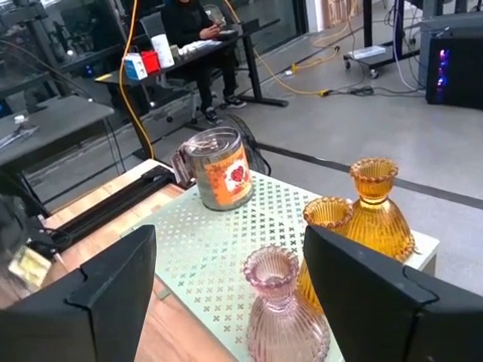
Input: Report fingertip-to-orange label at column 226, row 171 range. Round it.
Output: 12 inches
